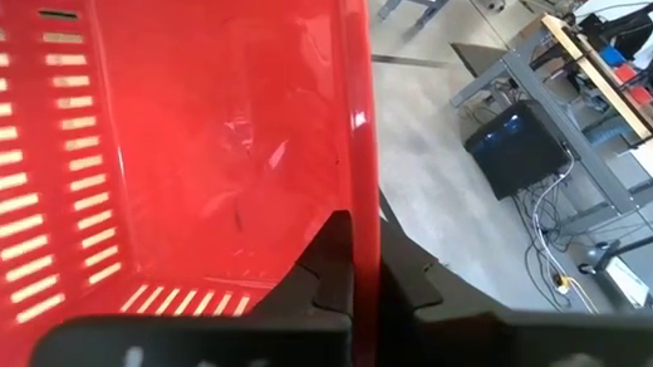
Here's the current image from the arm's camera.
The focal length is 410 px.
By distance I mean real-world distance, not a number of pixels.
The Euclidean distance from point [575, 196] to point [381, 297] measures 2684 mm.
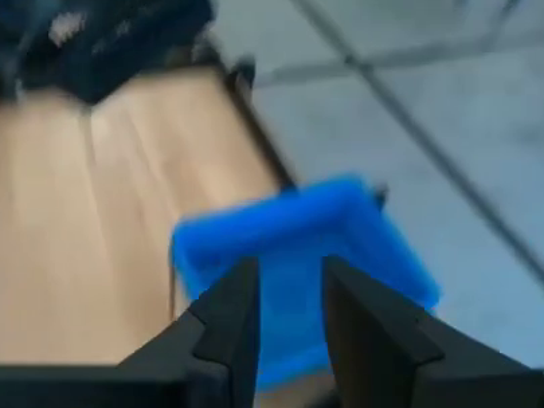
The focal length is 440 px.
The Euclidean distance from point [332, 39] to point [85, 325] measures 2183 mm.
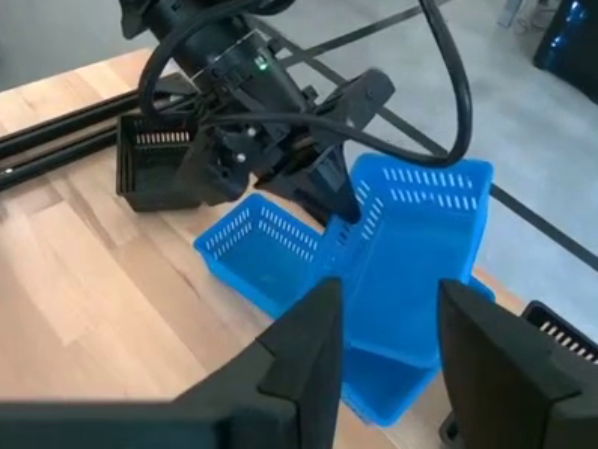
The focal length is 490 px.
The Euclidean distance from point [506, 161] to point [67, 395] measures 1866 mm.
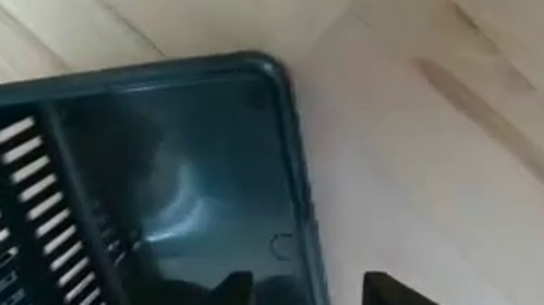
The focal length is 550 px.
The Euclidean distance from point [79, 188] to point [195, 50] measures 66 mm.
